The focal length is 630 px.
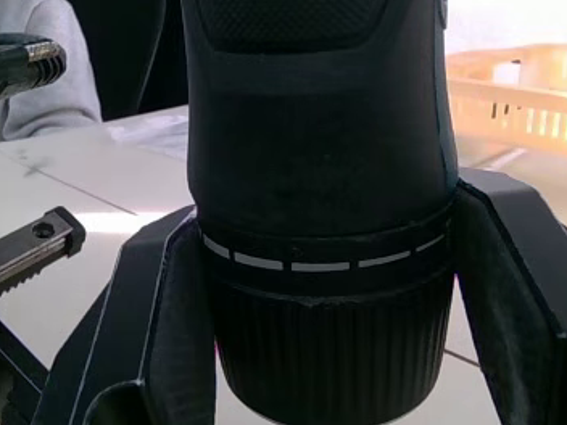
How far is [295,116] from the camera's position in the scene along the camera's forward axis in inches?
2.86

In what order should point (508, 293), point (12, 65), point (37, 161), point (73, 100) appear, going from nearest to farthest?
point (508, 293)
point (12, 65)
point (37, 161)
point (73, 100)

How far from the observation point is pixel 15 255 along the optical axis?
13.2 cm

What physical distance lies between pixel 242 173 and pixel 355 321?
0.024 metres

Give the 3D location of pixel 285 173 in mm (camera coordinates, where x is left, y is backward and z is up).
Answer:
(0, -75, 5)

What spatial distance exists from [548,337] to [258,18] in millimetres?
45

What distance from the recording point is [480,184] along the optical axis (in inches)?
3.32

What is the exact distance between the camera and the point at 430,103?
3.00 inches

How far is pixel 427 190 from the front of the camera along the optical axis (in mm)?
79

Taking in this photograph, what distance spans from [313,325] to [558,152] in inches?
16.11

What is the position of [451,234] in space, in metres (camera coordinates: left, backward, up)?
(-0.023, -0.086, -0.003)

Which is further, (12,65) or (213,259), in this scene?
(12,65)

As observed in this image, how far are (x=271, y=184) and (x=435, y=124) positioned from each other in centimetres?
2.2

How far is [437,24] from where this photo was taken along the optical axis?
7.4 centimetres

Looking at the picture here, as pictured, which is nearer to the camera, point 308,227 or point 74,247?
point 308,227

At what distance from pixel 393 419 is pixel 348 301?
0.97 inches

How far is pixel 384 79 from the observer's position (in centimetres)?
7.1

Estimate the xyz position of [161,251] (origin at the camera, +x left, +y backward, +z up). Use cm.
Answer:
(1.6, -8.0, -0.5)

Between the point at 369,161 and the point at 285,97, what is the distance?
12 millimetres

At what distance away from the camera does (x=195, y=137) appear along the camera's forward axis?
83 mm

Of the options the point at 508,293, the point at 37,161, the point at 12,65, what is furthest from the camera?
the point at 37,161

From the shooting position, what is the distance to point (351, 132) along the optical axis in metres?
0.073
